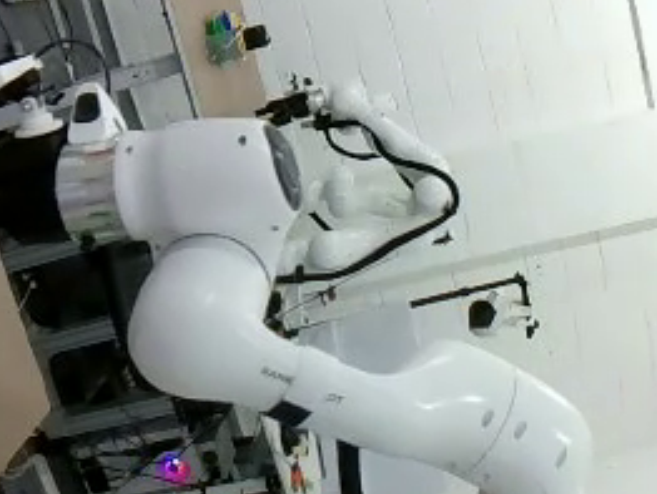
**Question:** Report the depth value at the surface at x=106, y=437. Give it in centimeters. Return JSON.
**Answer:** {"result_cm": 284}

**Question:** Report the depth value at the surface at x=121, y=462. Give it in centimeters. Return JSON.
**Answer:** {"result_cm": 288}

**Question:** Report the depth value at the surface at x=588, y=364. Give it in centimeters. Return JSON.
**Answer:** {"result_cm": 398}

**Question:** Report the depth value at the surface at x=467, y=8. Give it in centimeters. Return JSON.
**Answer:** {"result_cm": 360}

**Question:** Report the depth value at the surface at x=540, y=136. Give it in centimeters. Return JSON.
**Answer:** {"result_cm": 371}

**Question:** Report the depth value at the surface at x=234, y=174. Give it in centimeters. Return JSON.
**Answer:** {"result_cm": 66}

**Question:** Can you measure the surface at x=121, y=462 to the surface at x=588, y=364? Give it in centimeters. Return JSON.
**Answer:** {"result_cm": 217}

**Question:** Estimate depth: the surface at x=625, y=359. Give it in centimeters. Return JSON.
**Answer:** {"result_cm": 395}

